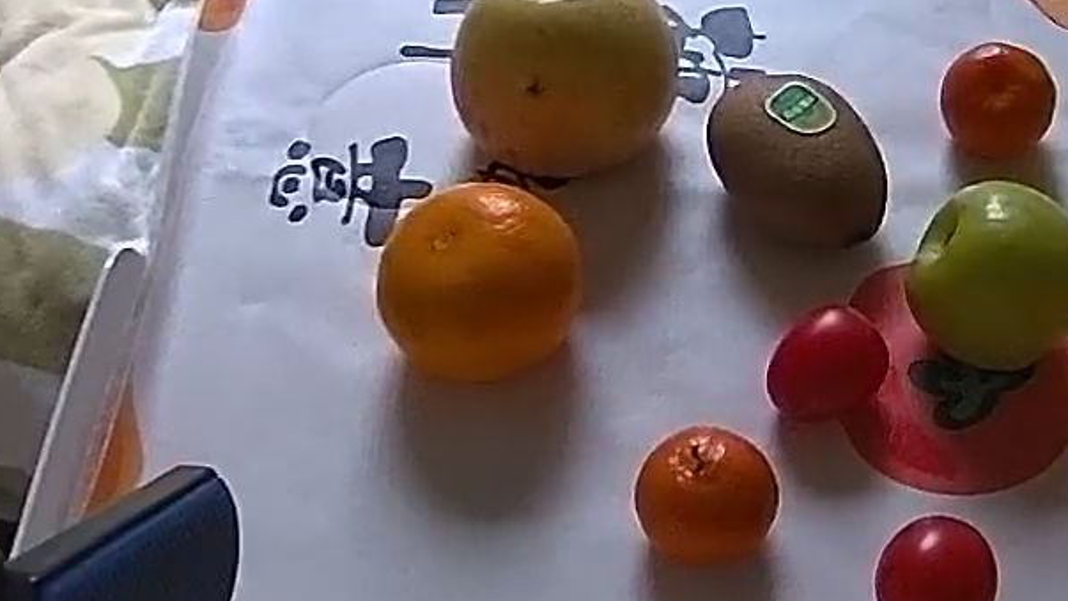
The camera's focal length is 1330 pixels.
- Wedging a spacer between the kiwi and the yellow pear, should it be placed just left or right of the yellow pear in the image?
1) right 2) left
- 1) right
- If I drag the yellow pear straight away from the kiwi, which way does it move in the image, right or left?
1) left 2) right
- 1) left
